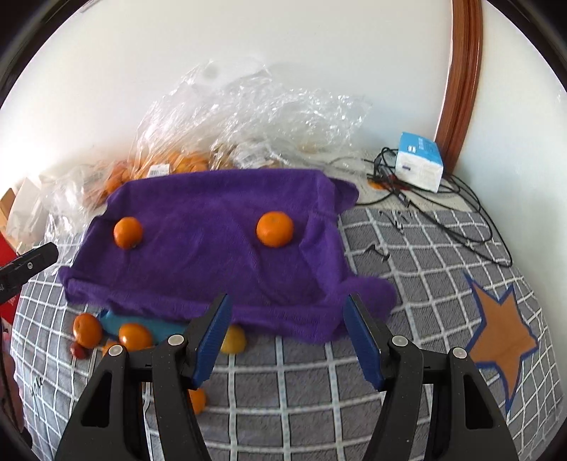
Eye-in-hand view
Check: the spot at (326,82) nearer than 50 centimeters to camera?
yes
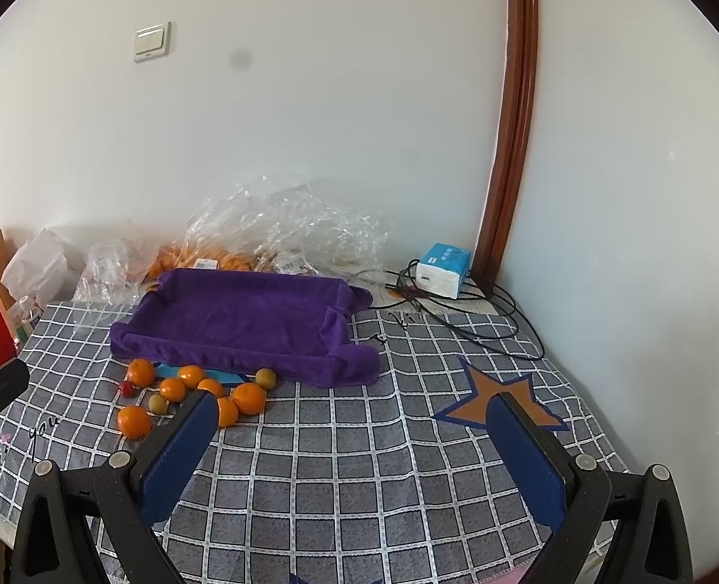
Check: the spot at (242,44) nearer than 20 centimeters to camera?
no
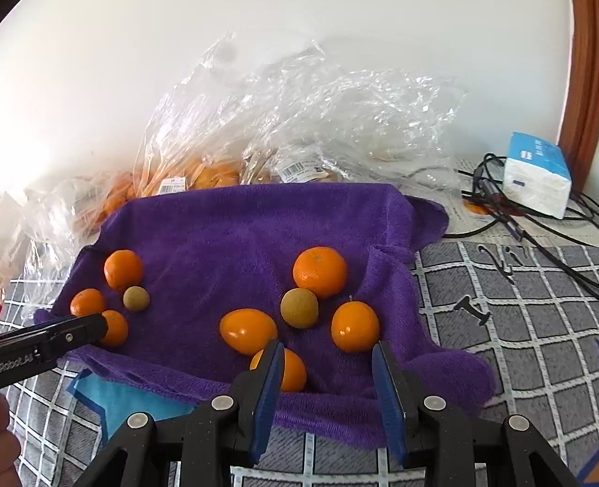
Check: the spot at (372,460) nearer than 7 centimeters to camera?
no
